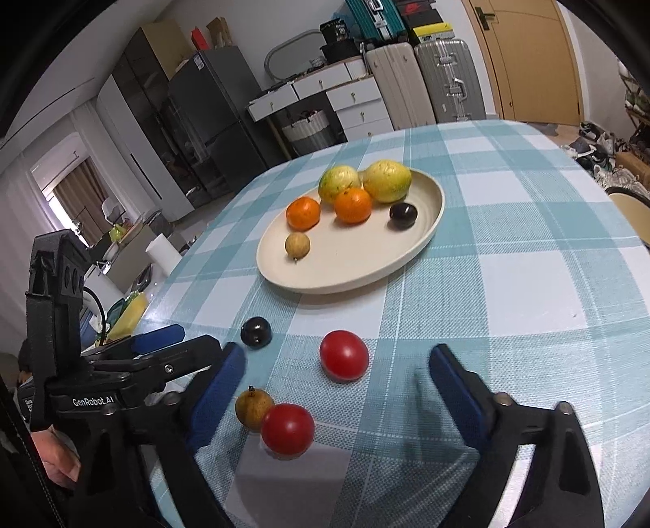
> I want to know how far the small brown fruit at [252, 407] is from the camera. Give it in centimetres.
13.9
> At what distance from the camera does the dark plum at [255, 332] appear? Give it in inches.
7.6
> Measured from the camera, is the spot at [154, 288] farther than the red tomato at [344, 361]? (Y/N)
Y
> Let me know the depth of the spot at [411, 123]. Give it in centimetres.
142.6
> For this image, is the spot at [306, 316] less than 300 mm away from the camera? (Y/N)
Y
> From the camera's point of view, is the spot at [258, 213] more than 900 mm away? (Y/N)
N
